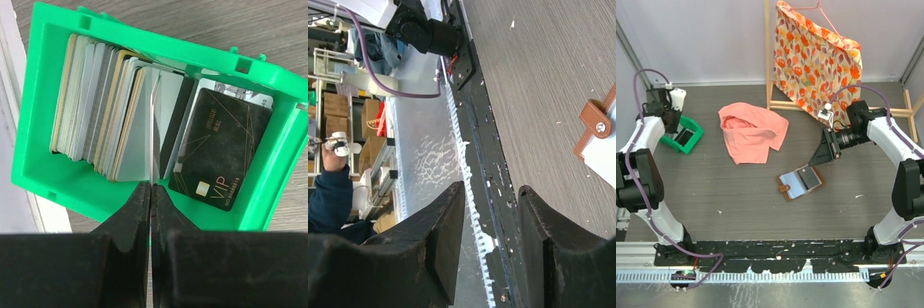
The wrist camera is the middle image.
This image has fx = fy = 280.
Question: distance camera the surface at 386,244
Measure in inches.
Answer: Around 2.9 in.

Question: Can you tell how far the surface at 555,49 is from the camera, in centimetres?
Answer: 34.4 cm or so.

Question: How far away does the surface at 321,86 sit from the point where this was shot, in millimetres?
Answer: I'd estimate 4280 mm.

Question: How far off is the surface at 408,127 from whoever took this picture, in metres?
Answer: I'd say 0.832 m.

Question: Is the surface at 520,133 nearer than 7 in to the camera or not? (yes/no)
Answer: no

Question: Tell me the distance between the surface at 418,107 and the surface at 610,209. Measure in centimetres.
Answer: It comes to 58.9 cm.

